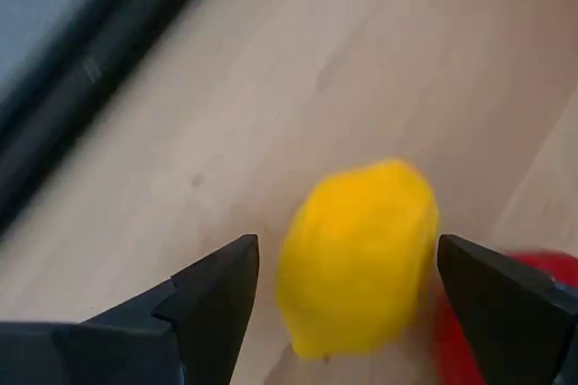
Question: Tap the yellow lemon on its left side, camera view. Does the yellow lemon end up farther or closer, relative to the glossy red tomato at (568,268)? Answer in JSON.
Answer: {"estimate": "closer"}

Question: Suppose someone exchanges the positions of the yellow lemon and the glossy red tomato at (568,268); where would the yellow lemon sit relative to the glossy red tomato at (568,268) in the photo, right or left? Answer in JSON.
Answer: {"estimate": "right"}

